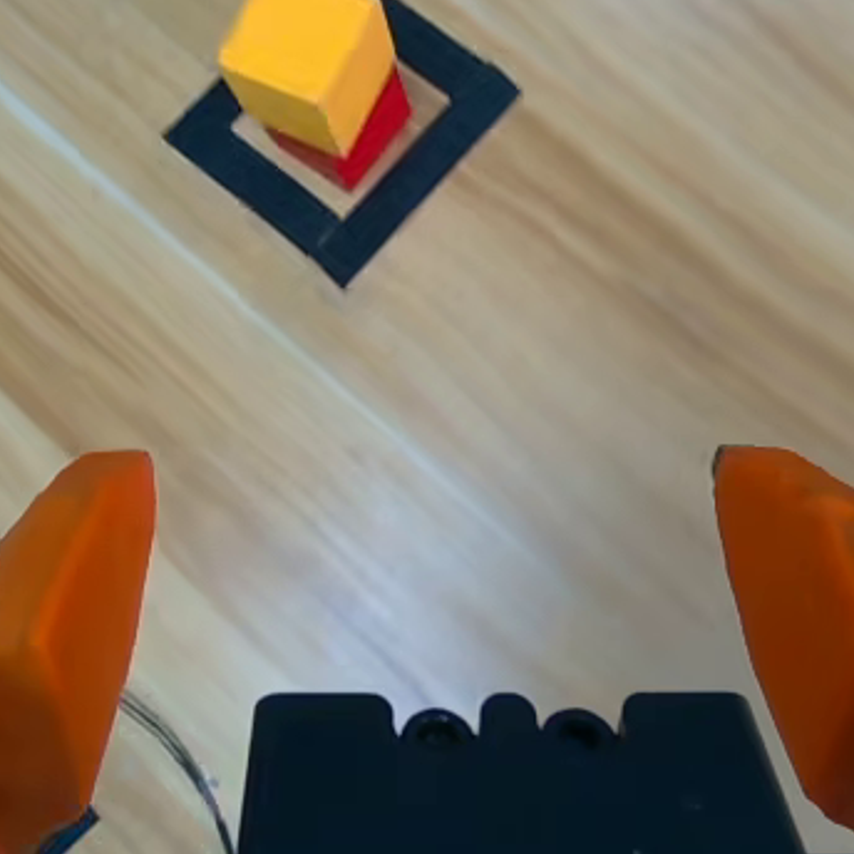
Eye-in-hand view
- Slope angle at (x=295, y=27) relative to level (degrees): 1
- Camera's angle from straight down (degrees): 12
